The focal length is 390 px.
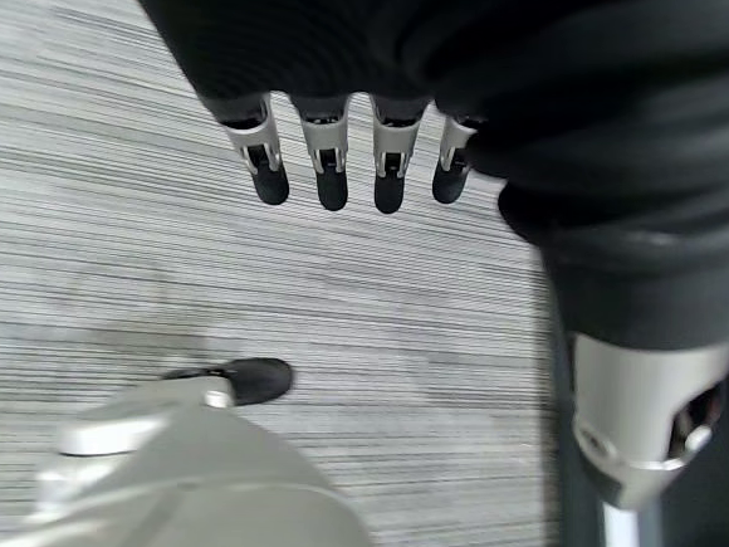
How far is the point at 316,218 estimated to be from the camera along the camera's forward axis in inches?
26.22

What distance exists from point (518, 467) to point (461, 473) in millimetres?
116

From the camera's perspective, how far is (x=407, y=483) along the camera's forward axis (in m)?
0.611

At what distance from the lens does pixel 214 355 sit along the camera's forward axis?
1.881ft

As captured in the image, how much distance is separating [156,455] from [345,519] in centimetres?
9.1

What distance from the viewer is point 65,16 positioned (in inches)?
24.58

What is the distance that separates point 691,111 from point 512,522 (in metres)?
0.782

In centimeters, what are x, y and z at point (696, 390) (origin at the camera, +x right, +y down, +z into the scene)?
(6.0, 2.1, 6.7)

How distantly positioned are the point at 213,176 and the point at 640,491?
0.653 m

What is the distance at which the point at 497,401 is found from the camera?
691mm

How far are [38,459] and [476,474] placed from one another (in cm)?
62.1

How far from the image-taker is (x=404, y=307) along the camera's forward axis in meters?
0.678

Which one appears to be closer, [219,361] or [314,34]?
[314,34]

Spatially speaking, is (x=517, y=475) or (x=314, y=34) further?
(x=517, y=475)

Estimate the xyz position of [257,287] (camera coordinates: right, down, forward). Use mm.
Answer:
(-165, 21, 612)

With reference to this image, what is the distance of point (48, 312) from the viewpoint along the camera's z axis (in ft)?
1.739

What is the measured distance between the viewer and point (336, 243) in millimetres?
666

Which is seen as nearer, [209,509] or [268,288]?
[209,509]

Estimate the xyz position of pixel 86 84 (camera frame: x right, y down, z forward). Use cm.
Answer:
(-40.5, -27.4, 60.9)

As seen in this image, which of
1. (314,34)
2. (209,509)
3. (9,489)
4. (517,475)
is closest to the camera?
(314,34)

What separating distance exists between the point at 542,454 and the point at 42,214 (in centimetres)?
87.3

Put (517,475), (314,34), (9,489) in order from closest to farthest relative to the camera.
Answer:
(314,34)
(9,489)
(517,475)

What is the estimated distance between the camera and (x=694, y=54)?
4.1 centimetres
